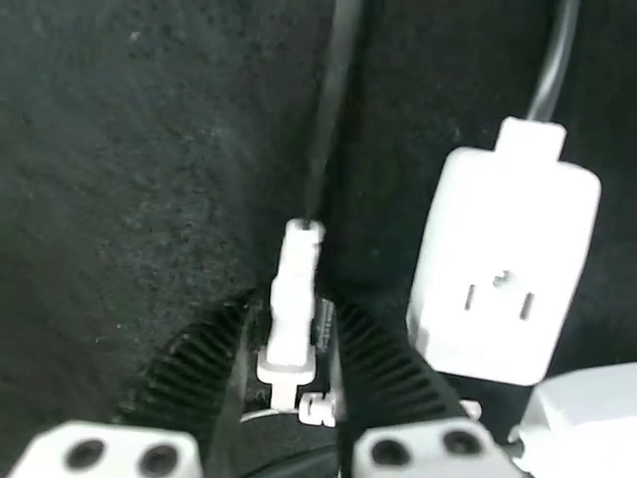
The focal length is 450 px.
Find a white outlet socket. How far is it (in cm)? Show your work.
Location: (502, 269)
Edge pixels: (471, 377), (535, 121)
Span in pixels = √((535 − 471)² + (377 − 121)²) = 264 px
Real span ≈ 5.7 cm
Distance from the camera = focal length × real span ÷ span in pixels = 450 × 5.7 ÷ 264 = 9.7 cm
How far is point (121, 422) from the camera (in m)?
0.082
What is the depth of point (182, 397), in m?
0.088
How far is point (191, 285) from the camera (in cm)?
12.3
